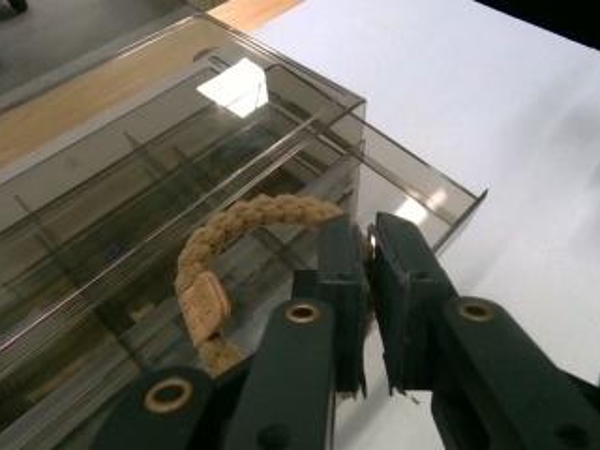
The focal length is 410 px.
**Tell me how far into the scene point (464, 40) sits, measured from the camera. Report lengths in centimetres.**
About 40.1 cm

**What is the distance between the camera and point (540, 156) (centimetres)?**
About 31.0 cm

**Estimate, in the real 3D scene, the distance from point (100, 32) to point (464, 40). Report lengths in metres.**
About 1.518 m

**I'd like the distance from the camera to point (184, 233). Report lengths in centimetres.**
About 16.8 cm

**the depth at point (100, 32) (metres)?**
About 1.511 m

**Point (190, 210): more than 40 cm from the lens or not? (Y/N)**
N

